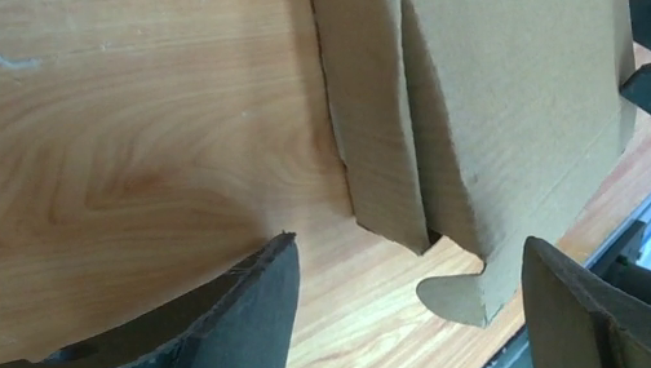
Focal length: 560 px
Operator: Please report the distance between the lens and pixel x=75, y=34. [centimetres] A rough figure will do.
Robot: Its depth is about 10 cm.
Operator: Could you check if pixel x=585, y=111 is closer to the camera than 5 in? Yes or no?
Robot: No
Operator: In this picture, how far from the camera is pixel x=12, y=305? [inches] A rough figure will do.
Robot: It's about 4 in away.
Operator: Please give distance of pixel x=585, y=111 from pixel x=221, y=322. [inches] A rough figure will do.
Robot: It comes to 6 in.
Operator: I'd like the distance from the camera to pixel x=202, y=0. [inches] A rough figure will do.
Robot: Its depth is about 5 in.
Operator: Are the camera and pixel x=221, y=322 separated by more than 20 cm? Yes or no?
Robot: No
